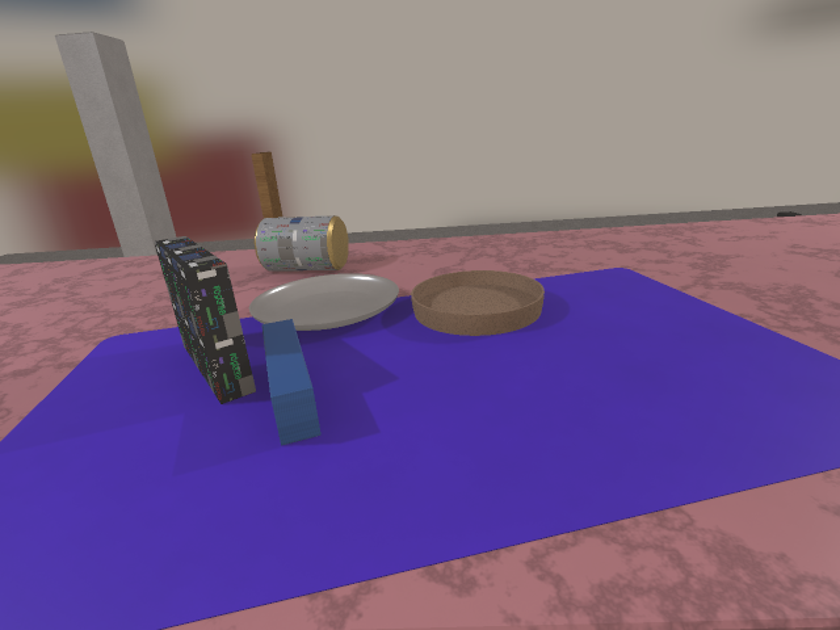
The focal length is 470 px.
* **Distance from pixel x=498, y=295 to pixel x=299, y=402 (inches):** 11
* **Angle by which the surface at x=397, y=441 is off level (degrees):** 0
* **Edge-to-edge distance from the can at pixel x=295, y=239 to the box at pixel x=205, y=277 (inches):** 8
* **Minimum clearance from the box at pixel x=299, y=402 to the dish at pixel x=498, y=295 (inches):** 5
